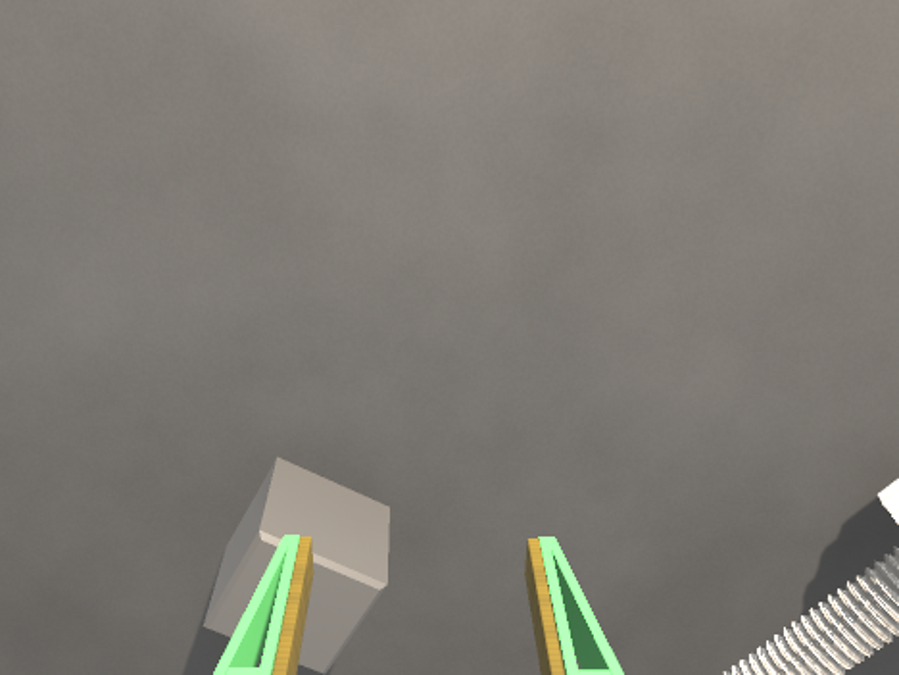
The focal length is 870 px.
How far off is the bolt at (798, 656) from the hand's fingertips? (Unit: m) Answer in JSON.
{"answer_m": 0.119}

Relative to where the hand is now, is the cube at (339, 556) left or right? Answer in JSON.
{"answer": "left"}

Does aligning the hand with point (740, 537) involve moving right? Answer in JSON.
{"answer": true}

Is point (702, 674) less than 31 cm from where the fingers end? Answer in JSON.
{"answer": true}

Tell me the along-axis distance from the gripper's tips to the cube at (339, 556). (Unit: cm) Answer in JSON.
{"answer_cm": 3.5}

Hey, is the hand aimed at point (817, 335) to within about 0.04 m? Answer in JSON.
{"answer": false}

